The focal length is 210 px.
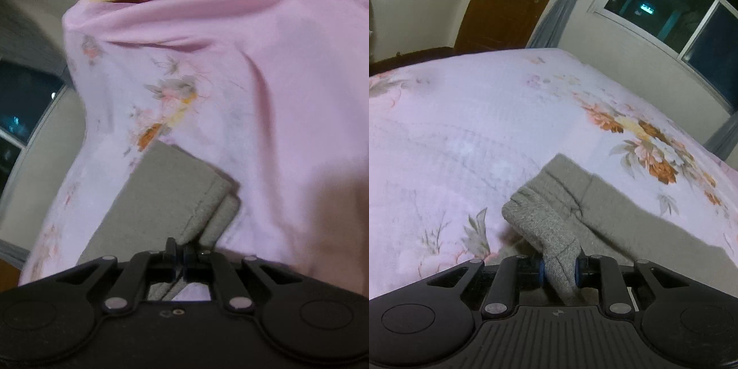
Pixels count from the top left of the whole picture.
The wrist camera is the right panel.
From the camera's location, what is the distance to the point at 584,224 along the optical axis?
0.176 meters

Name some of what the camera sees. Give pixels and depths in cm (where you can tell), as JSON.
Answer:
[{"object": "dark window", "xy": [722, 53]}, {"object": "pink floral bedsheet", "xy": [444, 128], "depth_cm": 20.3}, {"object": "brown door", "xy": [495, 25], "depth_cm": 153.7}, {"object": "grey pants", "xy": [615, 215], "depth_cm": 19.6}]

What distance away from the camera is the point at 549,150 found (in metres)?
0.260

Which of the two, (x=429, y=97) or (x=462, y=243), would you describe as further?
(x=429, y=97)

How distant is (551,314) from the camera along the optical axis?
0.057 m

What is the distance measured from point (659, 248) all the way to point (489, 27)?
221.0 centimetres

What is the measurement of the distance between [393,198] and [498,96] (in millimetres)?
227

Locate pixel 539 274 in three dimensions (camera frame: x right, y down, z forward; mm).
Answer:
(-7, 44, 99)

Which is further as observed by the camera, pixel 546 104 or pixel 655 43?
pixel 655 43

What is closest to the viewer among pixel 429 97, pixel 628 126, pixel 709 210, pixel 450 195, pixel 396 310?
pixel 396 310

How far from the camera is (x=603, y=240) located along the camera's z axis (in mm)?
175

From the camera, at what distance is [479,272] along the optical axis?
0.284 ft

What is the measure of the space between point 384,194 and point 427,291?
0.366 feet

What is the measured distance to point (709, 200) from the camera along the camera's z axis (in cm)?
43.1

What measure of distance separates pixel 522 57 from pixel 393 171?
1.719ft

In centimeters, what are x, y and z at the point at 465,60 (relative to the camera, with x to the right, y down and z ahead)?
(-17.9, -25.3, 35.3)

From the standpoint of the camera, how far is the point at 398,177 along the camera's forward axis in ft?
0.464

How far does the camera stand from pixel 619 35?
1389 millimetres
